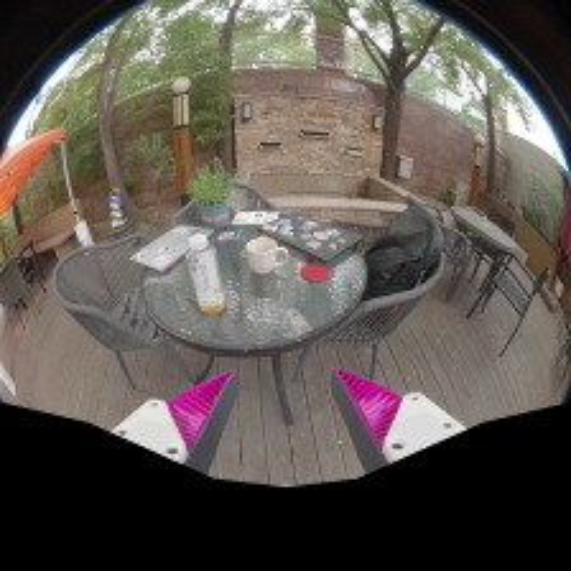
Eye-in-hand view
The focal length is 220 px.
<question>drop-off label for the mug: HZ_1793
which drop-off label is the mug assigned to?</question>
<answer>The mug's drop-off label is HZ_1793.</answer>
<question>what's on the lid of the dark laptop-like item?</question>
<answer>Lots of colorful stickers</answer>
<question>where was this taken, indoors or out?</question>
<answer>It's outdoors on a wooden deck patio with trees around.</answer>
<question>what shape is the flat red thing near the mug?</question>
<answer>Round, like a disc</answer>
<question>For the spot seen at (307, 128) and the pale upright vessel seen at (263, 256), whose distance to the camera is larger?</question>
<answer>the spot seen at (307, 128)</answer>
